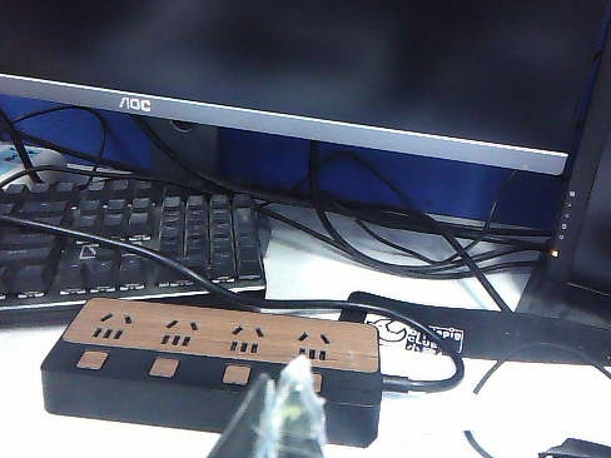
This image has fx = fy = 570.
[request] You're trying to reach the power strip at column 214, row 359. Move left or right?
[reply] Should be left.
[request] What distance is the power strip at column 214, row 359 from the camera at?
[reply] Looks like 34.7 cm.
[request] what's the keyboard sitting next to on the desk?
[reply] The keyboard is right behind the power strip, below the AOC monitor.
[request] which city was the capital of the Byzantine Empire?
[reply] Constantinople was the capital of the Byzantine Empire.
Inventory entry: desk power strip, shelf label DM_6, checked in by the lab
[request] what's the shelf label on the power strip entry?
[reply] The shelf label is DM_6.
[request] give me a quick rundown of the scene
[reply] It's a white desk with an AOC monitor, a black keyboard and a wood-look power strip in front. Black cables run all over the place, and part of another dark device is visible on the right. The tip of what looks like a gripper pokes in at the bottom.
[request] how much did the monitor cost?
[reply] Can't tell from the photo.
